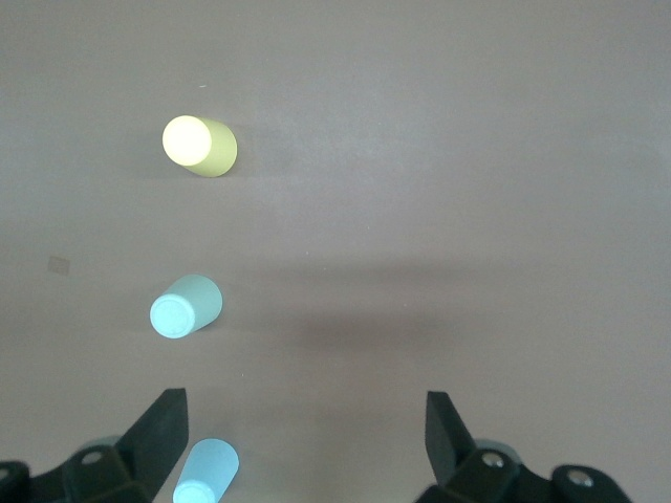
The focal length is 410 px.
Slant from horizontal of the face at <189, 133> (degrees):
4°
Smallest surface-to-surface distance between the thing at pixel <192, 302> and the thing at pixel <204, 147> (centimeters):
14 cm
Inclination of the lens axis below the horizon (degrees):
82°
